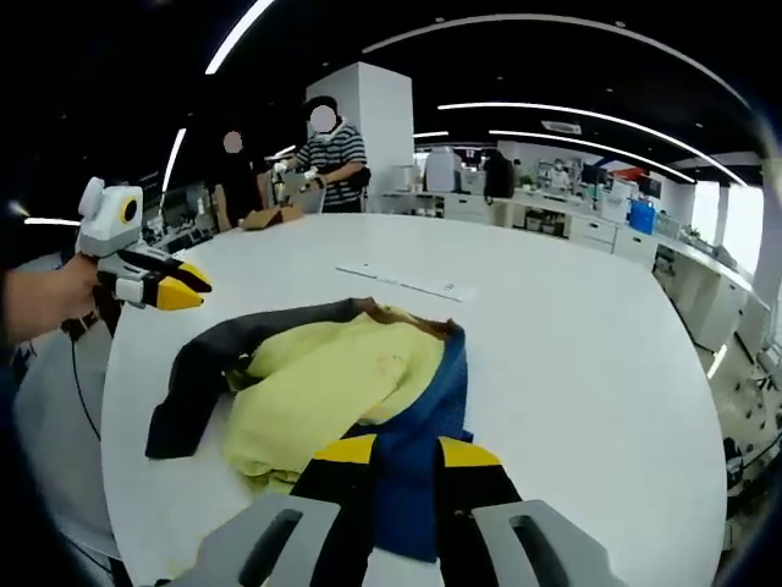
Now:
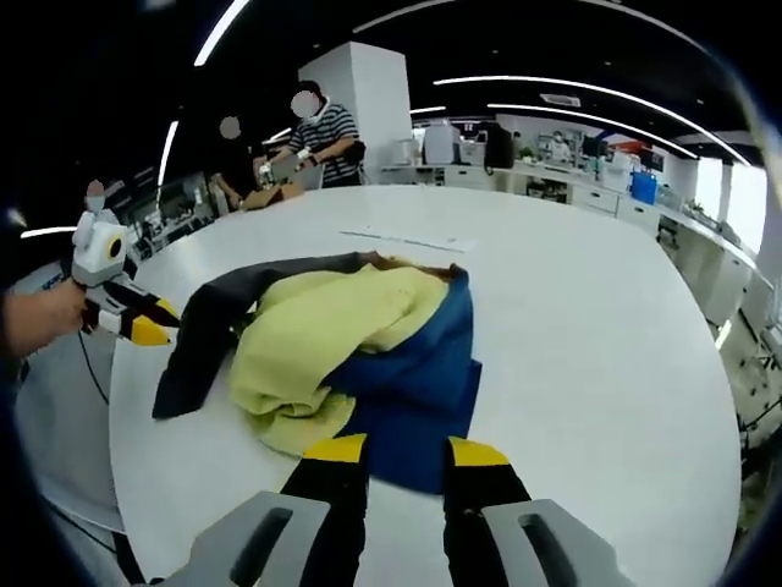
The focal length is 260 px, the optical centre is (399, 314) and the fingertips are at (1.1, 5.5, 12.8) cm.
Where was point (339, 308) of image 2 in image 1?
[332, 382]
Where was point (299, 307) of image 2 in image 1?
[293, 379]
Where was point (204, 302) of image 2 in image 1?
[194, 356]
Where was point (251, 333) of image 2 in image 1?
[244, 400]
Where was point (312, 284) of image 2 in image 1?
[305, 344]
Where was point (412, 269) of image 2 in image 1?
[407, 326]
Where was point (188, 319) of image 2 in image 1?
[179, 370]
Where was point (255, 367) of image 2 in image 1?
[249, 438]
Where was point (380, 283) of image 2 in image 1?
[374, 346]
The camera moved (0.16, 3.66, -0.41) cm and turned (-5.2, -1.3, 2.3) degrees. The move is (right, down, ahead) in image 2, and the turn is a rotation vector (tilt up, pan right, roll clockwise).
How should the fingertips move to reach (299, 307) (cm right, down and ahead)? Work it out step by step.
Same point in image 1: (293, 379)
Lens distortion: too large to triangulate
Depth by eye ~ 16.8 cm
Right of the camera ~ -6.8 cm
Down from the camera ~ -0.5 cm
Offset = (right, down, depth) - fingertips = (-6.8, -0.5, 16.8) - (1.1, 5.5, 12.8) = (-7.9, -6.0, 4.0) cm
Between the fingers? no
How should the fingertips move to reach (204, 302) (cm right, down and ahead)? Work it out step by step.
Same point in image 1: (194, 356)
Lens distortion: too large to triangulate
Depth by eye ~ 17.0 cm
Right of the camera ~ -16.1 cm
Down from the camera ~ -1.0 cm
Offset = (right, down, depth) - fingertips = (-16.1, -1.0, 17.0) - (1.1, 5.5, 12.8) = (-17.2, -6.5, 4.2) cm
Between the fingers? no
